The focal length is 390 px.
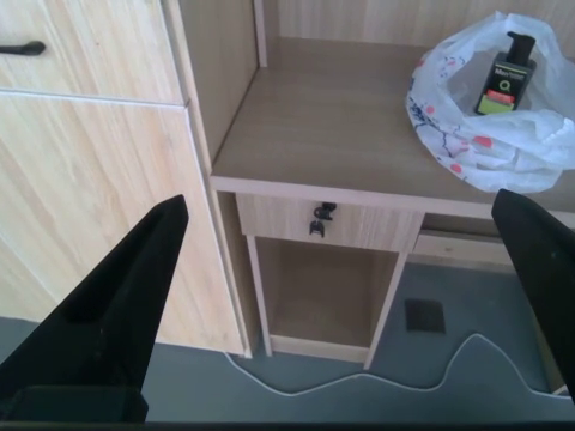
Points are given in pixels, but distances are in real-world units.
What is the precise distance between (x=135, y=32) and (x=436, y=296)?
3.261ft

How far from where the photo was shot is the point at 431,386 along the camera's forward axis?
0.957 m

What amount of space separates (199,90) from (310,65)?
320 millimetres

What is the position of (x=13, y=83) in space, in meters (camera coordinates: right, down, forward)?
(-0.326, -0.158, 0.482)

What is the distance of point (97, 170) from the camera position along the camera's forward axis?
565mm

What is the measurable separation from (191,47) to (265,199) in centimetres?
22.0

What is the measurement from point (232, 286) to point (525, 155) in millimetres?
525

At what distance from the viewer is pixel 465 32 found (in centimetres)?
60.4

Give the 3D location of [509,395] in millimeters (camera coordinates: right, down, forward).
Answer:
(550, 446, 938)

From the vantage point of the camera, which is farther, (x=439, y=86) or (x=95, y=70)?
(x=439, y=86)

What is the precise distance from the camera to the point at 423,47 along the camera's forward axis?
774 millimetres

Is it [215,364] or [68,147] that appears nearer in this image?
[68,147]

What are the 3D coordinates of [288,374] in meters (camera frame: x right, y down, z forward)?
(0.003, 0.405, 0.990)

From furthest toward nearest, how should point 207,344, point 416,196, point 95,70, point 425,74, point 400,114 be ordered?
1. point 207,344
2. point 400,114
3. point 425,74
4. point 416,196
5. point 95,70

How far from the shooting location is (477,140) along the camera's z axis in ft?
1.636

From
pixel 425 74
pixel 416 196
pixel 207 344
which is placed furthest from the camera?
pixel 207 344

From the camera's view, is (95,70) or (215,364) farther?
(215,364)

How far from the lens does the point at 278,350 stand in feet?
3.323

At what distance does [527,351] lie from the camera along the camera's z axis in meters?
0.997

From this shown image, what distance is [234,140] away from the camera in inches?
23.34

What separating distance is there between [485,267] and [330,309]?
20.60 inches

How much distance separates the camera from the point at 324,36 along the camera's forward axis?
0.791 metres

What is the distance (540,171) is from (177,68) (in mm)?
469
